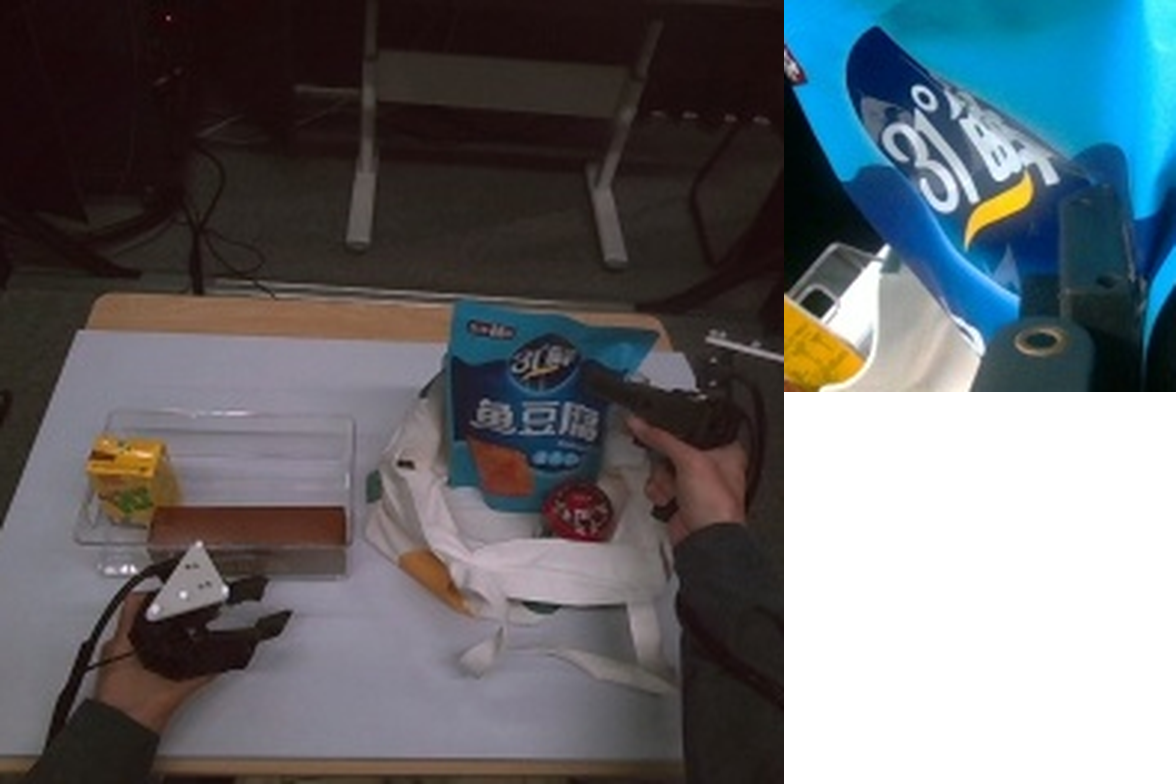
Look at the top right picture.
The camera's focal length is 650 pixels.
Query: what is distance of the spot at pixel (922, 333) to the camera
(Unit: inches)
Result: Approximately 10.1 inches.
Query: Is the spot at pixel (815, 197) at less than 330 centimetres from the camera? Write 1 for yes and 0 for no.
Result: 1
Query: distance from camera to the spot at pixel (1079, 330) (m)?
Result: Roughly 0.072 metres.
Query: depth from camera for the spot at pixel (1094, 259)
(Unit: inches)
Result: 3.4 inches, roughly.
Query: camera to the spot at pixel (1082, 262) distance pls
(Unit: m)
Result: Around 0.086 metres.
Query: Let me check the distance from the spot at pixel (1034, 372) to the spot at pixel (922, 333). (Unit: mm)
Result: 195 millimetres
